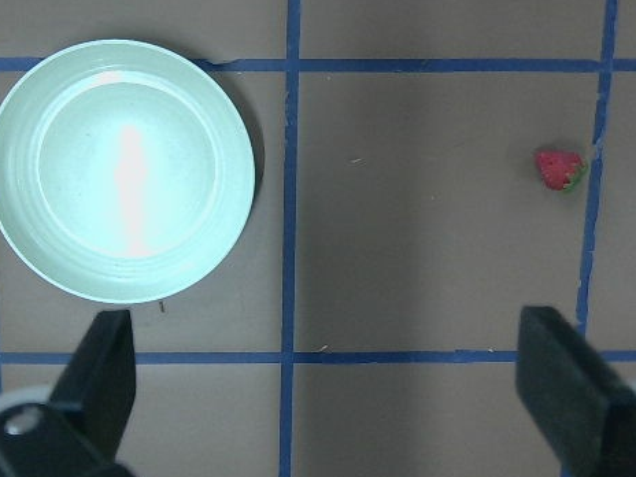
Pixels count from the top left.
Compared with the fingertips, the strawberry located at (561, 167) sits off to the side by 19 cm to the right.
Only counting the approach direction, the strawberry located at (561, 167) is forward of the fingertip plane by 32 cm.
